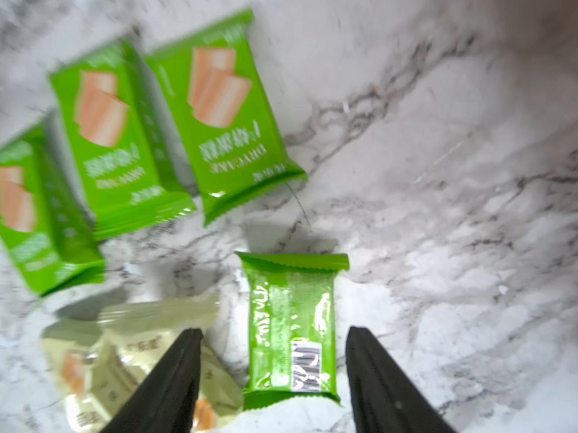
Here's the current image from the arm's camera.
lateral correction for the green cookie packet seen at <136, 195> (inches; count right as positive) ... -2.5
the green cookie packet seen at <136, 195> axial distance ahead of gripper (inches) ... 2.1
